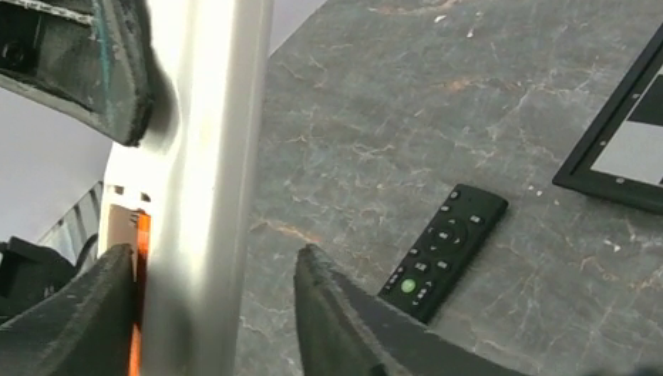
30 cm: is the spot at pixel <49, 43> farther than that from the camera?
Nope.
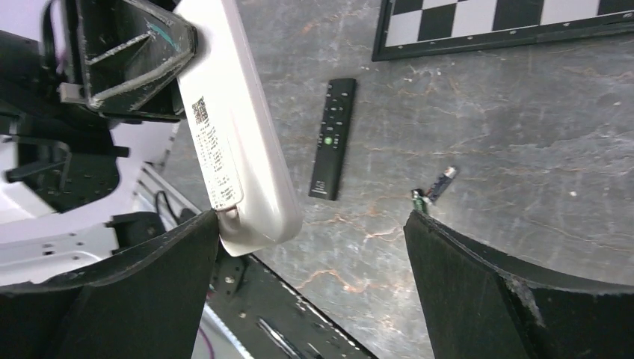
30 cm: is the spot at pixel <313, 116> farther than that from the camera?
Yep.
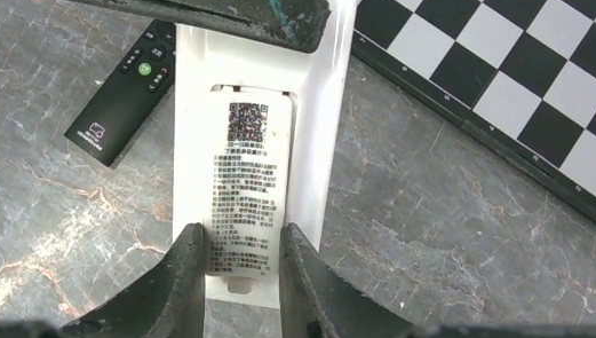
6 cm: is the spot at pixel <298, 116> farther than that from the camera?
Yep.
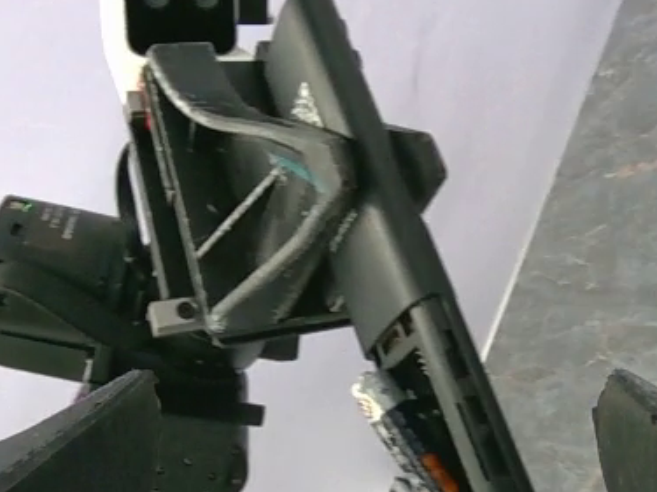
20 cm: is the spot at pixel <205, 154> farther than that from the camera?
Yep.
